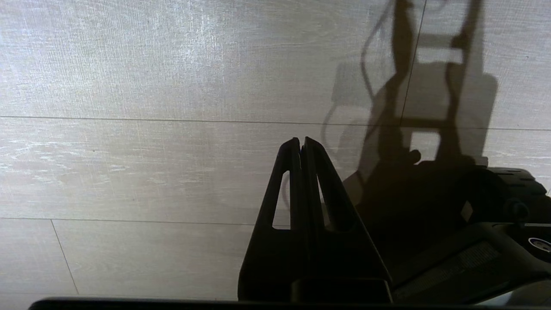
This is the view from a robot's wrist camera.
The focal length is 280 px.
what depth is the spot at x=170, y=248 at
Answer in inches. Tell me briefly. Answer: Roughly 21.5 inches from the viewpoint.
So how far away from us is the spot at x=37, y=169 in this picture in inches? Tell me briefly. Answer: Estimated at 19.0 inches.
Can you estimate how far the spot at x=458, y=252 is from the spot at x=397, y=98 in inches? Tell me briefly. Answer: Around 8.9 inches, point to point.
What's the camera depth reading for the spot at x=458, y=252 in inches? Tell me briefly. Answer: 11.7 inches.
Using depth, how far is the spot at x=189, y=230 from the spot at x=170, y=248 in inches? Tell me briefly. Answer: About 2.5 inches apart.
